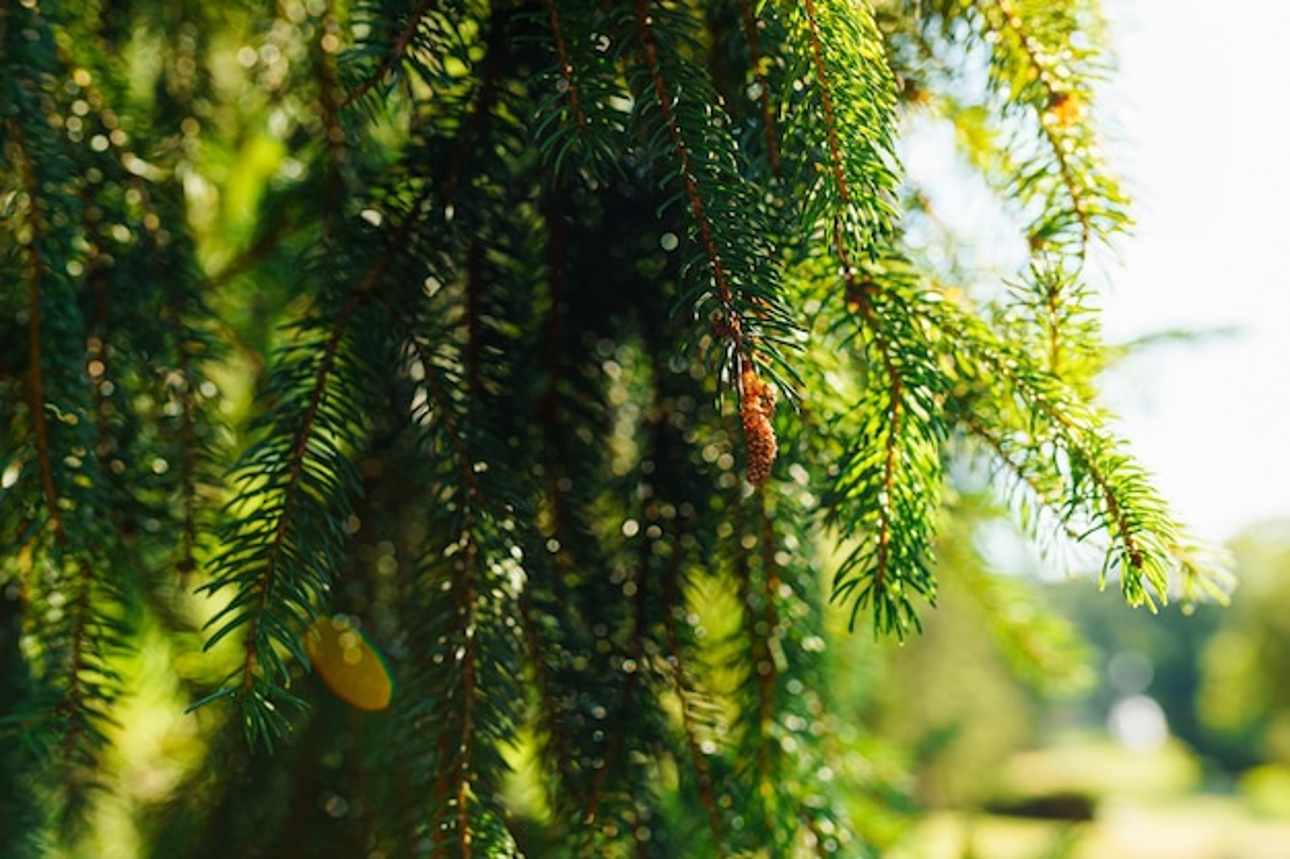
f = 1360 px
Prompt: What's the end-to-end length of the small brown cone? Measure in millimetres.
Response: 33 mm.

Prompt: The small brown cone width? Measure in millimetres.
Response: 8 mm.

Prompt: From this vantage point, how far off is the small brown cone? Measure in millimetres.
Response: 380 mm.

